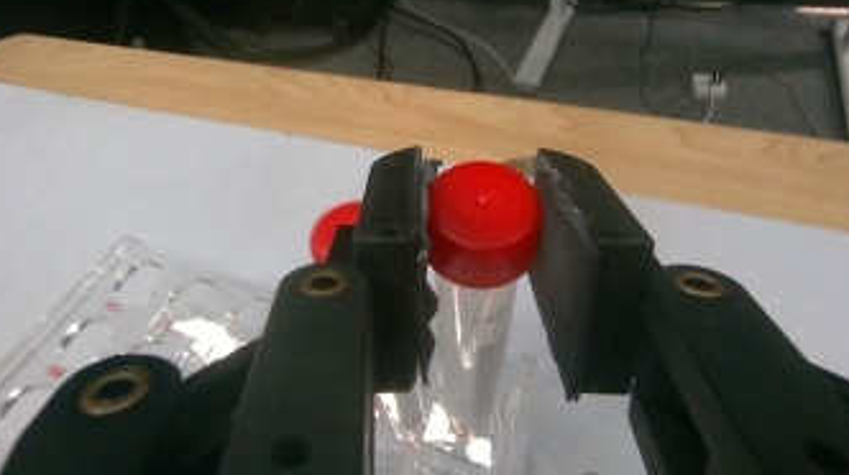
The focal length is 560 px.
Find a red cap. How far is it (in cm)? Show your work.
Position in the image: (482, 197)
Opposite edges: (484, 162), (484, 287)
Size in the image = 287 − 162 = 125 px
Real size ≈ 1.9 cm
Depth = focal length × real size / size in the image = 560 × 1.9 / 125 = 8.5 cm
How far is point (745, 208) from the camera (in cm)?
30.6
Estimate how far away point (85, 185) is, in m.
0.343
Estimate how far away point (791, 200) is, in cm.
30.6
